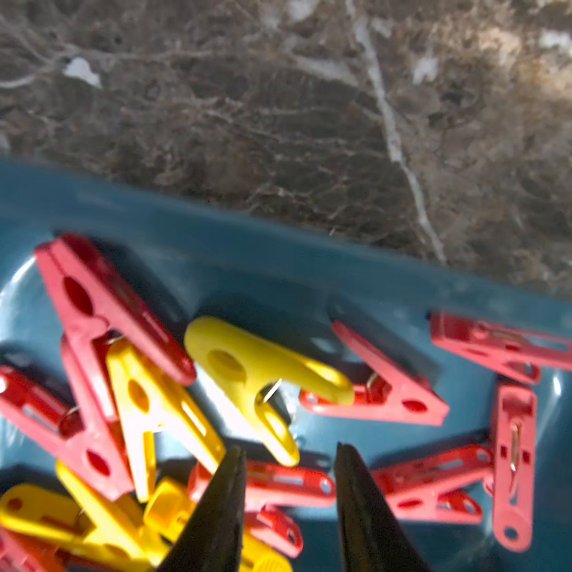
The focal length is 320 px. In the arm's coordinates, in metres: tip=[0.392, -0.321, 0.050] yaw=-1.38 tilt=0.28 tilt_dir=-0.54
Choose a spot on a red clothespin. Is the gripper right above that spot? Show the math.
Red clothespin: at (281, 484)
Going straight down, the gripper lands at: (276, 412)
Gap right in the picture ≈ 0.001 m
Gap up in the picture ≈ -0.030 m
Picture right, in the arm's axes = (cos(yaw), sin(yaw)) = (cos(-1.38), sin(-1.38)) = (0.190, -0.982)
Picture up, in the arm's axes = (-sin(yaw), cos(yaw)) = (0.982, 0.190)
Move = gap right × picture right + gap up × picture up = 0.001 × (0.190, -0.982) + (-0.030) × (0.982, 0.190) = (-0.029, -0.007) m
Goal = tip + move = (0.392, -0.321) + (-0.029, -0.007) = (0.363, -0.328) m
Length of the move = √((-0.029)² + (-0.007)²) = 0.030 m
Lined up (within 0.02 m)? 0.030 ≥ 0.02, so no
